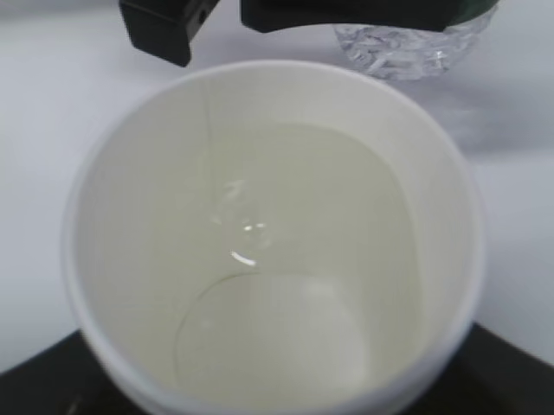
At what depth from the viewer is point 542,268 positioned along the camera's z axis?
19.7 cm

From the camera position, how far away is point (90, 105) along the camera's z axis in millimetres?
293

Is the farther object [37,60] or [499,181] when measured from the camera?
[37,60]

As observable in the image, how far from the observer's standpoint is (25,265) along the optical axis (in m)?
0.215

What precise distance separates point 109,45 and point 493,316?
325 millimetres

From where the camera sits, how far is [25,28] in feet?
1.173

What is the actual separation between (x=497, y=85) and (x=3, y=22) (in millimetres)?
395

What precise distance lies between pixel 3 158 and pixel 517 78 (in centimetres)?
33.3

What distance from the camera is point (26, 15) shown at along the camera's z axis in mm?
369

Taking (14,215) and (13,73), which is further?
(13,73)

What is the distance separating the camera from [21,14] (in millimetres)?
371

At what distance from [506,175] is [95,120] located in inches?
9.99

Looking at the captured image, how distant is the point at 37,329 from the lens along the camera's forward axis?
0.644ft

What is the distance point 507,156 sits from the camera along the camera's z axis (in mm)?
243

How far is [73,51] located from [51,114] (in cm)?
7.6

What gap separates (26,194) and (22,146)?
4.3cm

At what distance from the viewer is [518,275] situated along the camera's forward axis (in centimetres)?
19.6

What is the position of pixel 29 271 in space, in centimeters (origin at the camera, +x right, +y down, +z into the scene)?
(-12.4, 4.0, 21.4)

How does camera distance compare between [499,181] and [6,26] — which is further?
[6,26]

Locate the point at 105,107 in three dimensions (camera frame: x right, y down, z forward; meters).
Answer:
(-0.118, -0.057, 0.291)

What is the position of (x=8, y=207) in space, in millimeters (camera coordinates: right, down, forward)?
(-152, 9, 240)
